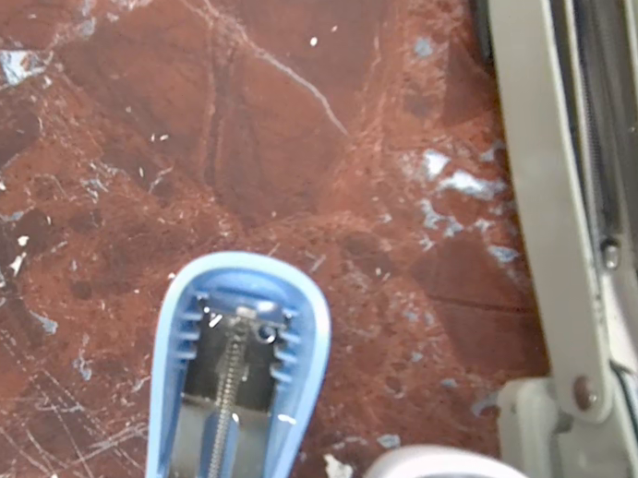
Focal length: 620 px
lens-to-surface at <104, 357> distance: 5 inches
the surface at <229, 137> depth estimate: 6 inches
distance camera to the surface at <314, 183>: 6 inches
the surface at <5, 201> camera distance: 6 inches
less depth (the surface at <209, 78> vs the surface at <47, 476>): The surface at <47, 476>
the surface at <128, 414> z distance from camera: 5 inches
